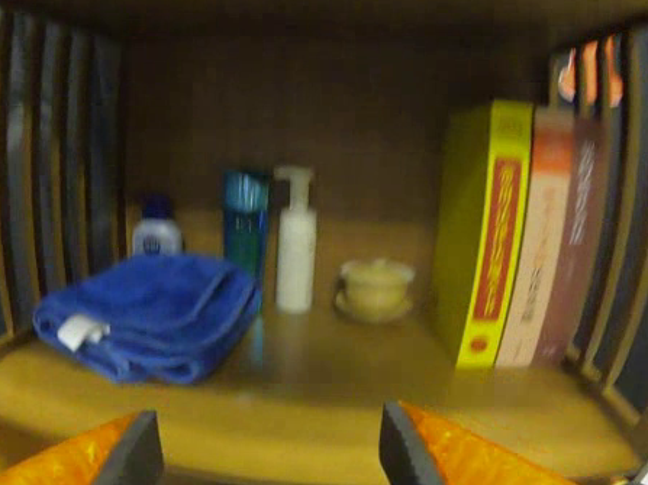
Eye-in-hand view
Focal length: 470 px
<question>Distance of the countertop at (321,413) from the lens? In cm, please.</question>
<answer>36.2</answer>
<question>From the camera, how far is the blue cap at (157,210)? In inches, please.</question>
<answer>23.0</answer>
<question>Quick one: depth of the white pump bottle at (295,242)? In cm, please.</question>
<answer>56.7</answer>
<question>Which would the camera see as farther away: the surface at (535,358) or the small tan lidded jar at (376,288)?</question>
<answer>small tan lidded jar at (376,288)</answer>
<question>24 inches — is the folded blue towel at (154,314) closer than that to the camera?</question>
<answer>yes</answer>
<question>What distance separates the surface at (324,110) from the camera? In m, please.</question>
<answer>0.581</answer>
